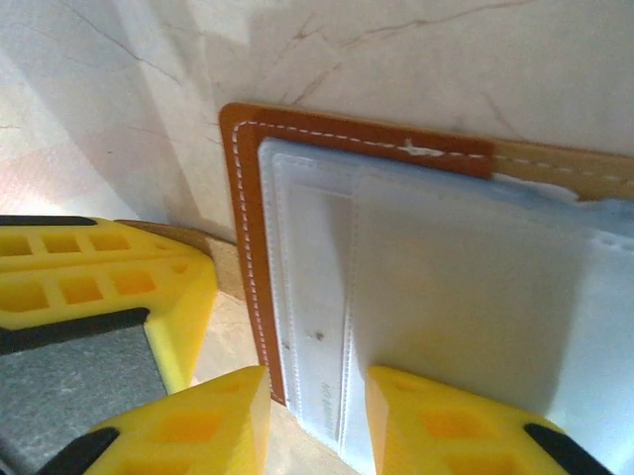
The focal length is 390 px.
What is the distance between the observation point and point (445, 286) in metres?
0.070

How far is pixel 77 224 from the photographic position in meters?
0.114

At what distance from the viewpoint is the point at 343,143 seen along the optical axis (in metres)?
0.072

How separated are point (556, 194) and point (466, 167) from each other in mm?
13

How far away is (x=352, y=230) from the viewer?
76 mm

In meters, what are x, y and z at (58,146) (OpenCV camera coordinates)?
(-0.096, -0.035, 0.147)

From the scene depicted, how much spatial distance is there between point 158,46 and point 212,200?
40mm

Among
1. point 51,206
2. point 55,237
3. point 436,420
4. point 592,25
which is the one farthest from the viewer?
point 51,206

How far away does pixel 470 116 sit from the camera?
6.2cm

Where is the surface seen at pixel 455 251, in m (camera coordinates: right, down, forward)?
(0.024, 0.002, 0.065)

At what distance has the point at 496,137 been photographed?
0.201ft

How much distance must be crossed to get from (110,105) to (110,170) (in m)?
0.027

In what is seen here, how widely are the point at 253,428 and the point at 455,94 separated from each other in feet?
0.222

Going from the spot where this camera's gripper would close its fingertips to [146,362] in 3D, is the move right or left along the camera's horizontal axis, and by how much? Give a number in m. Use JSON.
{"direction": "left", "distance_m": 0.041}

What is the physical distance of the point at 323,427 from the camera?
118 mm

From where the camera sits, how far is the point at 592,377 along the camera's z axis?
6.2cm

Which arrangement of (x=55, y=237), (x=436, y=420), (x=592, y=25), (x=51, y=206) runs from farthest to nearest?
(x=51, y=206), (x=55, y=237), (x=436, y=420), (x=592, y=25)

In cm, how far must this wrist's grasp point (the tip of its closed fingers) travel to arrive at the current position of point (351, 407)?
1.8

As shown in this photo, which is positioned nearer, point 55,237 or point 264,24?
point 264,24

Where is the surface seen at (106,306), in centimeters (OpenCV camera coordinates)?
(-4.7, 1.5, 8.8)

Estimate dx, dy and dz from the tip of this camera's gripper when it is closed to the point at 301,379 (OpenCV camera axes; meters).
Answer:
(-0.005, 0.006, 0.021)

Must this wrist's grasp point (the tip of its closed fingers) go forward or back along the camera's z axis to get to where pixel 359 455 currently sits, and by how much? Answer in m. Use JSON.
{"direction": "forward", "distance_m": 0.020}

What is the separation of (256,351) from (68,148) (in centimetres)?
10.2

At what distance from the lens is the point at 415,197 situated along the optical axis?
0.065 meters

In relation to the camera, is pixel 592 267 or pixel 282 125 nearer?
pixel 592 267

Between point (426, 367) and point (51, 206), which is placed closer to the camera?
point (426, 367)

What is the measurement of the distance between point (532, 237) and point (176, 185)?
0.095m
